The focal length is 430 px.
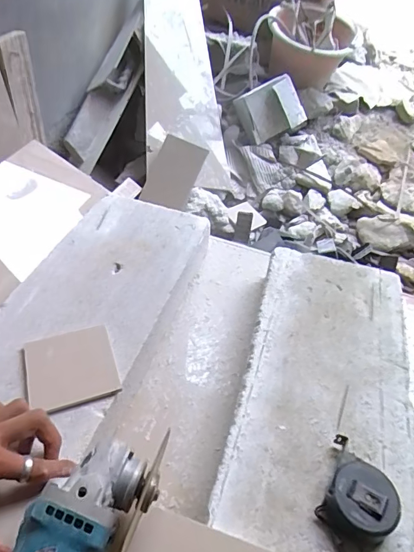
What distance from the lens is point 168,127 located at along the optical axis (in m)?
0.918

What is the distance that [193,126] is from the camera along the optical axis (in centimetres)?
95.1

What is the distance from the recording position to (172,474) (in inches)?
20.26

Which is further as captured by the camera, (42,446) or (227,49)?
(227,49)

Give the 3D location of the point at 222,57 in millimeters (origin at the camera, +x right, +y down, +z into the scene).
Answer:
(38, -522, 986)

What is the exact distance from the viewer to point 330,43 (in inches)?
40.80

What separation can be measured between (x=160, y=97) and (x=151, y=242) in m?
0.432

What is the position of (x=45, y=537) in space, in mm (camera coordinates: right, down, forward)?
(-118, 191, 326)

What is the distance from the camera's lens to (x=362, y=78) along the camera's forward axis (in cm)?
117.3

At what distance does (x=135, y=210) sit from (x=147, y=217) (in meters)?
0.031

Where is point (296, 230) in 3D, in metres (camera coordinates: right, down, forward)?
(0.195, -0.100, 0.934)

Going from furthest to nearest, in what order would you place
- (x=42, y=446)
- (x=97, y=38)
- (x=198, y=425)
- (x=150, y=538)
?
(x=97, y=38) > (x=198, y=425) > (x=42, y=446) > (x=150, y=538)

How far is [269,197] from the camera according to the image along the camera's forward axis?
38.64 inches

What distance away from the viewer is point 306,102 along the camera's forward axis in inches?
40.49

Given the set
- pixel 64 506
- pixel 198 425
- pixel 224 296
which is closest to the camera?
pixel 64 506

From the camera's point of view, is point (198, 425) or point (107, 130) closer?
point (198, 425)

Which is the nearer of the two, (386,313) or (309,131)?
(386,313)

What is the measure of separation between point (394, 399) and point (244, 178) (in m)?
0.612

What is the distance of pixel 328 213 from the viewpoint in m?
0.975

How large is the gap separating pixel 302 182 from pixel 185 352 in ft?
1.837

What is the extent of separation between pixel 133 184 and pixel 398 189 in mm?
614

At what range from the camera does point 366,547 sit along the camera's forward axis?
410 mm

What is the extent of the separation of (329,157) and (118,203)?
1.885 feet
